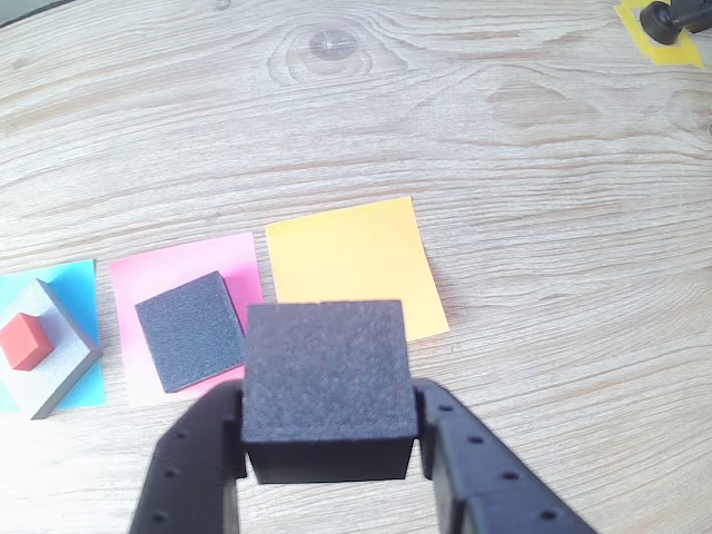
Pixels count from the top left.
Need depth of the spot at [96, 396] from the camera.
218 mm
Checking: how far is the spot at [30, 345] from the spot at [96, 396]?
60 mm
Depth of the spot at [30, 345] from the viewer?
200 mm
